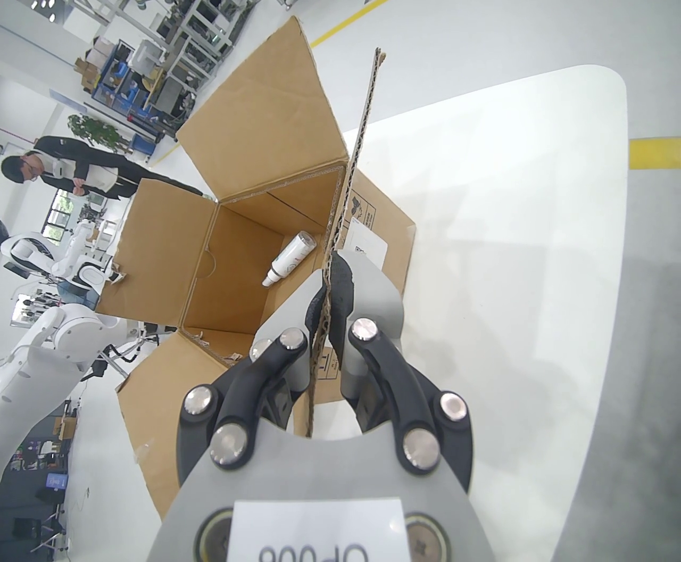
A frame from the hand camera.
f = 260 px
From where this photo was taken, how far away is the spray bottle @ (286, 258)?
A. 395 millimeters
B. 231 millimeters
A. 395 millimeters
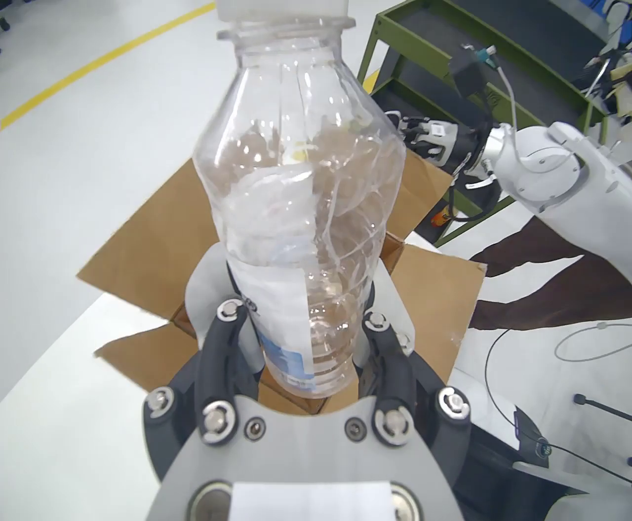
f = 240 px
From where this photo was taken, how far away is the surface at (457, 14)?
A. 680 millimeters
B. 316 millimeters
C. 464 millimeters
A. 680 millimeters
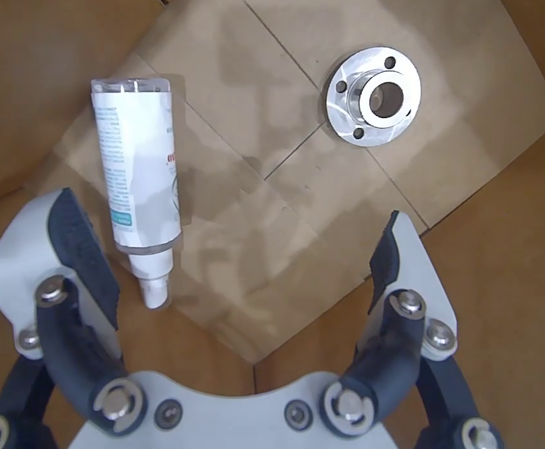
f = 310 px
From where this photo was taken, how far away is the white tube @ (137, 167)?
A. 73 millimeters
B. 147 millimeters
B. 147 millimeters
